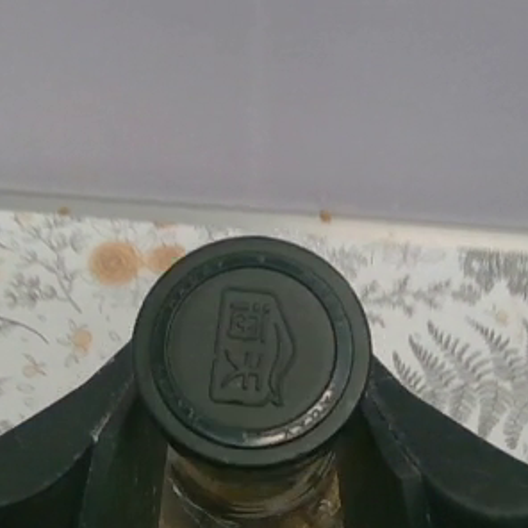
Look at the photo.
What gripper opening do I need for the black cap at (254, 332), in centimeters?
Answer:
3.5cm
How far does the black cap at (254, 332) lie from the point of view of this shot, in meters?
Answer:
0.104m
